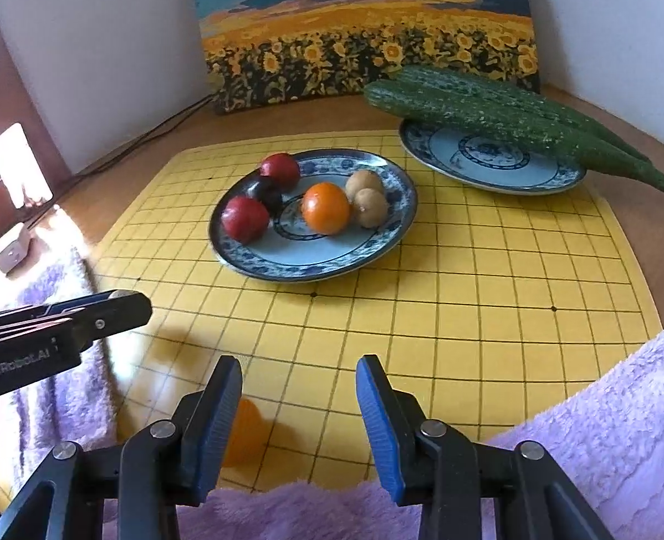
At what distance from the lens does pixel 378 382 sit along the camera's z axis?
0.099 meters

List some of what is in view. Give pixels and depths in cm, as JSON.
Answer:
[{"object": "sunflower painting", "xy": [367, 15], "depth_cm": 37.0}, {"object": "orange fruit", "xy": [248, 431], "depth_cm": 12.8}]

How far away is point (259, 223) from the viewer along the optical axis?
217 mm

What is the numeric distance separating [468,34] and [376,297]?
414 mm

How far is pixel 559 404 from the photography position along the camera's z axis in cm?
12.8

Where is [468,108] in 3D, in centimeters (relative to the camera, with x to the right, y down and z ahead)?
(11.6, -13.3, 24.6)

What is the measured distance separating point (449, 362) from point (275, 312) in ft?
0.328

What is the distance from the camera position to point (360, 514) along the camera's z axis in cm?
10.0

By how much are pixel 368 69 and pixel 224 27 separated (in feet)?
0.735

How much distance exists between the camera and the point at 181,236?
0.855 feet

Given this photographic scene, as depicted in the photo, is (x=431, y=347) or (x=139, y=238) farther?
(x=139, y=238)

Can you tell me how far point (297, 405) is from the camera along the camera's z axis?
0.153 meters

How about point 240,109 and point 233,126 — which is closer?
point 233,126

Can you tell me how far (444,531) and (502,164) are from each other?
0.278 m

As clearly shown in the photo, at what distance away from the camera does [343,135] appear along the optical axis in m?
0.333

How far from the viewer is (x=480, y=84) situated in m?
0.267

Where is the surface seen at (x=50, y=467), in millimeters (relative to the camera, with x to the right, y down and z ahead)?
(-63, 46, 48)

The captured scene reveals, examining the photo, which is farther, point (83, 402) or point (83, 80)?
point (83, 80)
